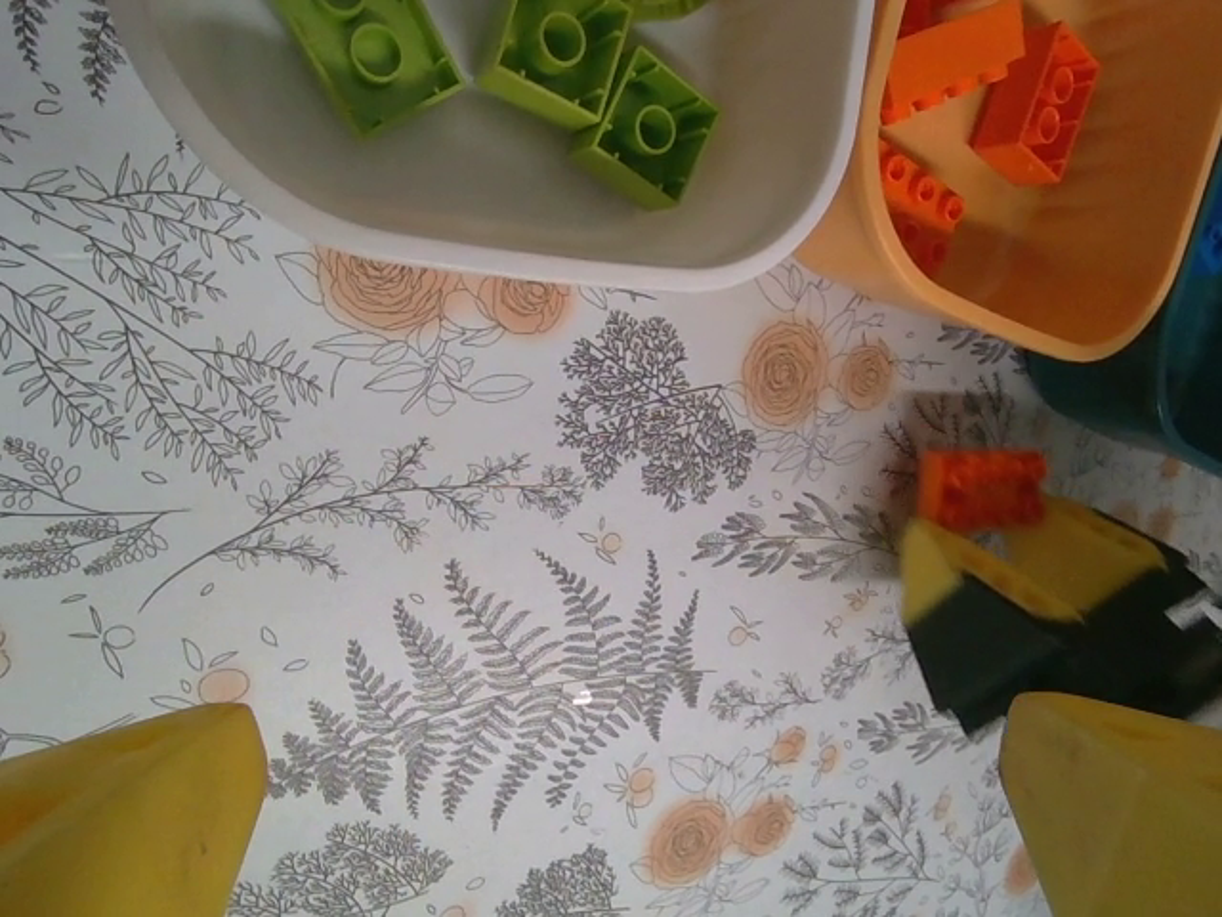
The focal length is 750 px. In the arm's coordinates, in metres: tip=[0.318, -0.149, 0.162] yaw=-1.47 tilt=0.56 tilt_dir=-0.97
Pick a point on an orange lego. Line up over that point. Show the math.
Orange lego: pixel (1028, 125)
Where the gripper would land: (390, 495)
Error right in the image ≈ 0.241 m
Error up in the image ≈ 0.119 m
Image right, in the arm's axes = (cos(yaw), sin(yaw)) = (cos(-1.47), sin(-1.47)) = (0.101, -0.995)
Image up, in the arm's axes = (-sin(yaw), cos(yaw)) = (0.995, 0.101)
Move = error right * image right + error up * image up = 0.241 * (0.101, -0.995) + 0.119 * (0.995, 0.101) = (0.143, -0.228) m
Target = tip + move = (0.318, -0.149) + (0.143, -0.228) = (0.461, -0.377) m
Length of the move = sqrt(0.143^2 + (-0.228)^2) = 0.269 m
Lined up to begin with (within 0.02 m)? 0.269 >= 0.02, so no
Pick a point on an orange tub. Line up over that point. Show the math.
Orange tub: pixel (1062, 268)
Where the gripper would land: (390, 495)
Error right in the image ≈ 0.259 m
Error up in the image ≈ 0.065 m
Image right, in the arm's axes = (cos(yaw), sin(yaw)) = (cos(-1.47), sin(-1.47)) = (0.101, -0.995)
Image up, in the arm's axes = (-sin(yaw), cos(yaw)) = (0.995, 0.101)
Move = error right * image right + error up * image up = 0.259 * (0.101, -0.995) + 0.065 * (0.995, 0.101) = (0.091, -0.251) m
Target = tip + move = (0.318, -0.149) + (0.091, -0.251) = (0.409, -0.400) m
Length of the move = sqrt(0.091^2 + (-0.251)^2) = 0.267 m
Lined up to begin with (within 0.02 m)? 0.267 >= 0.02, so no
